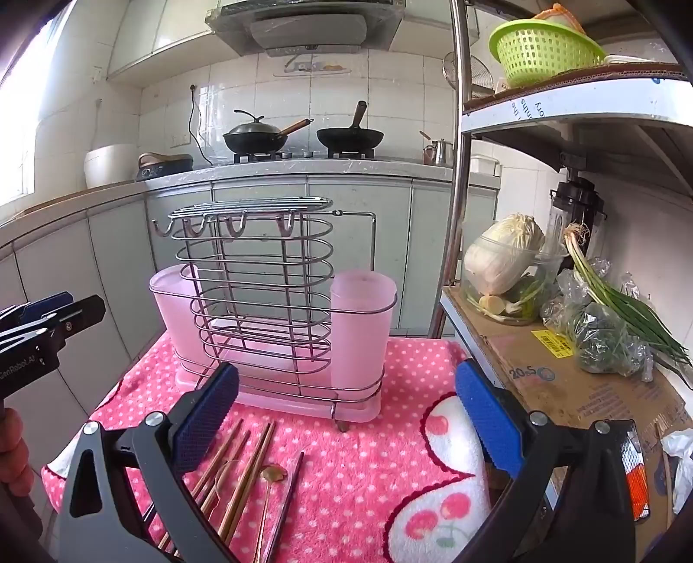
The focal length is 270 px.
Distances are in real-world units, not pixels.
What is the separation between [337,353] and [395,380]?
0.474 ft

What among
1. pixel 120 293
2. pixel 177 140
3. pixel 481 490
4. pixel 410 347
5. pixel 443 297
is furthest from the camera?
pixel 177 140

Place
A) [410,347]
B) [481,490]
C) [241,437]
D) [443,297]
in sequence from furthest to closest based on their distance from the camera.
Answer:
[443,297]
[410,347]
[241,437]
[481,490]

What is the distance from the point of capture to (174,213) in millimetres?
211

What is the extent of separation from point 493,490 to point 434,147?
1.327 m

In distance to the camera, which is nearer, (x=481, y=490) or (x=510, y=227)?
(x=481, y=490)

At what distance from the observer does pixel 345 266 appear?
43.13 inches

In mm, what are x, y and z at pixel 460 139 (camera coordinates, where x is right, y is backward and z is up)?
(239, -469, 312)

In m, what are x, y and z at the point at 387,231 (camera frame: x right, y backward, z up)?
(0.156, -1.033, 0.218)

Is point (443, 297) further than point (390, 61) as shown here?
No

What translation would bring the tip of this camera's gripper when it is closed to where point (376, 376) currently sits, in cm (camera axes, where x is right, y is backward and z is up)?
(2.9, -13.8, -5.8)

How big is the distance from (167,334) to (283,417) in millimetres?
280

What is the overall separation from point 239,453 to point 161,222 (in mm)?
1149

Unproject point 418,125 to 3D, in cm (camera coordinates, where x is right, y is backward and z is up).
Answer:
(41.8, -133.2, 95.1)

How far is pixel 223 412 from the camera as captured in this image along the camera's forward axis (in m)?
0.090

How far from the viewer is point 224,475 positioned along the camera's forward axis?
204mm

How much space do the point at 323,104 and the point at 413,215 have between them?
91.6 centimetres

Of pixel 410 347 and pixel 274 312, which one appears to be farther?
pixel 274 312

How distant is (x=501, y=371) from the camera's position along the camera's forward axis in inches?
13.12

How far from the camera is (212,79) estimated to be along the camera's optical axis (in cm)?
114.5

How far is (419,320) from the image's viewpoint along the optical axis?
122.2 centimetres

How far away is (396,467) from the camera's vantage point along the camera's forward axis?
0.231 metres

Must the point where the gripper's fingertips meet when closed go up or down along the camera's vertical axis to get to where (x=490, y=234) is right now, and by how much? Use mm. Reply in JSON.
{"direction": "up", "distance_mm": 137}

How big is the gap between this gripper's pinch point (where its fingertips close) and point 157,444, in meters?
0.096

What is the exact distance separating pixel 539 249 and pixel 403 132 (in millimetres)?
1231

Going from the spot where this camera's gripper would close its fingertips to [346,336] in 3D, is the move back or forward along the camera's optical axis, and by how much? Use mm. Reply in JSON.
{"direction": "forward", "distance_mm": 107}

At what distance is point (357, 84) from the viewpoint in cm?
122.7
